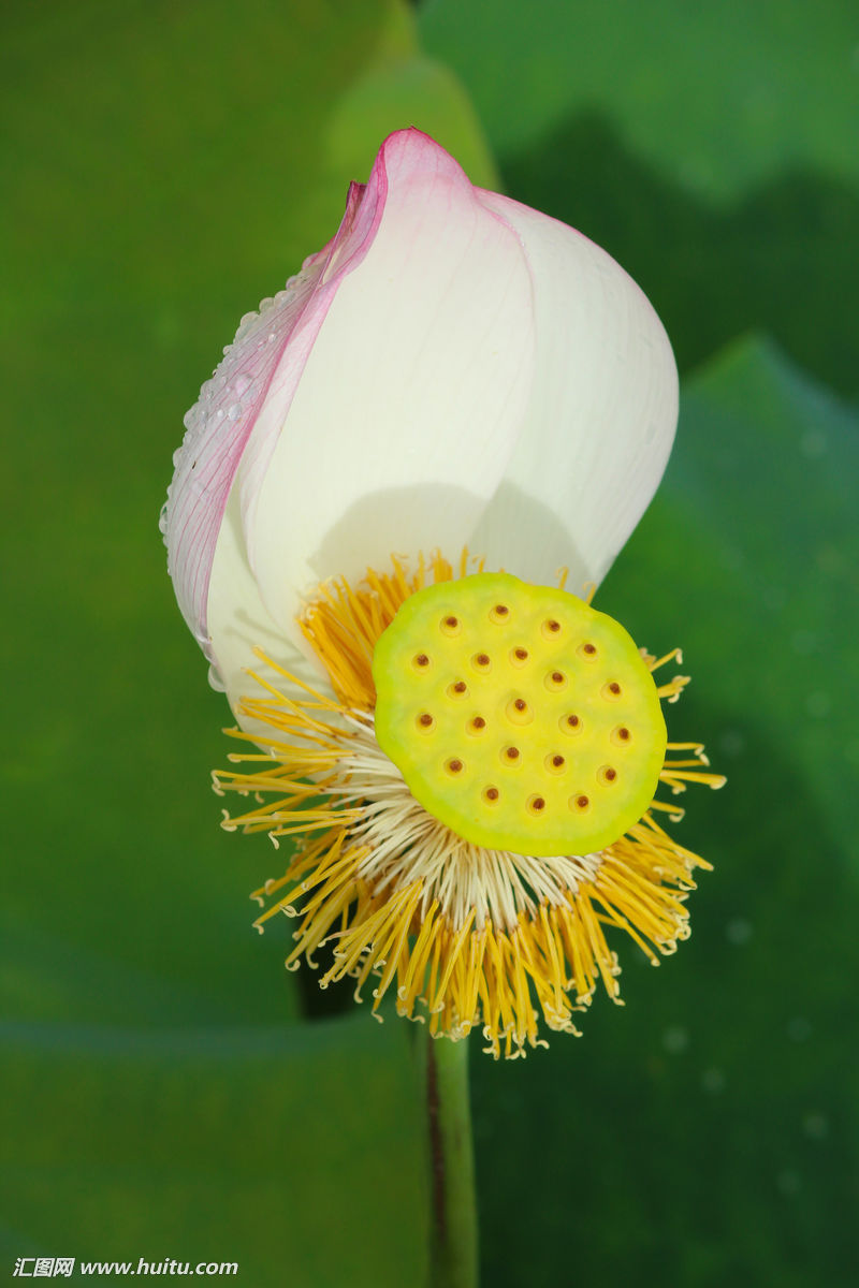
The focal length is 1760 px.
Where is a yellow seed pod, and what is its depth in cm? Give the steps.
Location: (519, 715)
Edge pixels: (395, 617), (640, 816)
Apparent size = sqrt((640 - 395)^2 + (816 - 617)^2) = 316 px
Actual size: about 3.2 cm
Depth = focal length * actual size / apparent size = 1760 * 3.2 / 316 = 17.8 cm
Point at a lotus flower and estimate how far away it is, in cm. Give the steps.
Location: (439, 465)
Edge pixels: (401, 136), (497, 1051)
Apparent size = sqrt((497 - 401)^2 + (1051 - 136)^2) = 920 px
Actual size: about 9.8 cm
Depth = focal length * actual size / apparent size = 1760 * 9.8 / 920 = 18.7 cm
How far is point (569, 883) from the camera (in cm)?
19.1
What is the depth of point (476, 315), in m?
0.188
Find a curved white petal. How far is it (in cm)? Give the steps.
Location: (399, 389)
Edge pixels: (288, 632), (472, 188)
Apparent size = sqrt((472 - 288)^2 + (632 - 188)^2) = 481 px
Actual size: about 5.1 cm
Depth = focal length * actual size / apparent size = 1760 * 5.1 / 481 = 18.7 cm
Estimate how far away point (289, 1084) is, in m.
0.238
